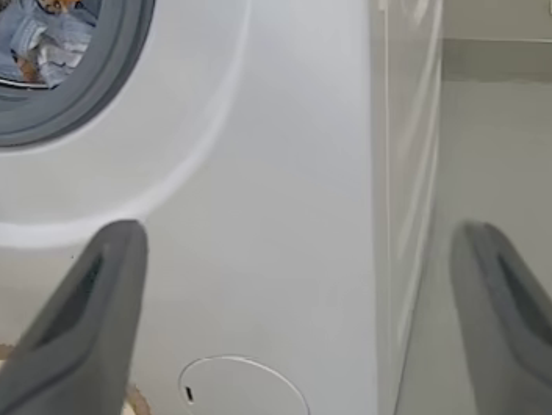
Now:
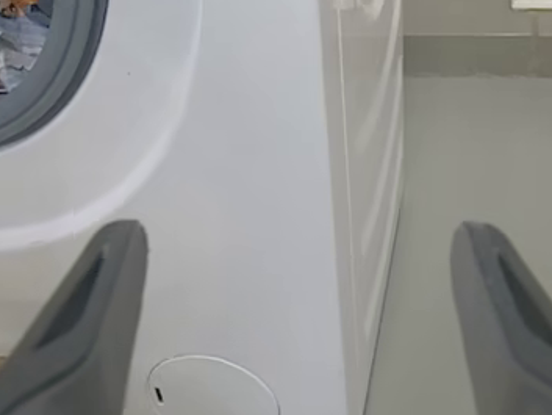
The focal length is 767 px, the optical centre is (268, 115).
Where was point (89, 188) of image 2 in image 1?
[125, 187]
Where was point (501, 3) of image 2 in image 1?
[540, 8]
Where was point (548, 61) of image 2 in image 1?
out of view
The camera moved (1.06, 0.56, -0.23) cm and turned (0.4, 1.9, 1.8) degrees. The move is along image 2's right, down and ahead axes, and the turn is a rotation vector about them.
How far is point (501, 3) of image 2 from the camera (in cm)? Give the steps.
Same point in image 1: (540, 8)
Lens distortion: small
With the camera's turn undone = (540, 8) rotated by (-0.4, -1.9, -1.8) degrees = (508, 7)
Parallax in x = 508 - 501 = 7 px, too small to triangulate
Depth ≈ 121.8 cm
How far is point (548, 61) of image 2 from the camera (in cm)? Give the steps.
Same point in image 1: out of view, so can't triangulate
Depth ≈ 116.3 cm
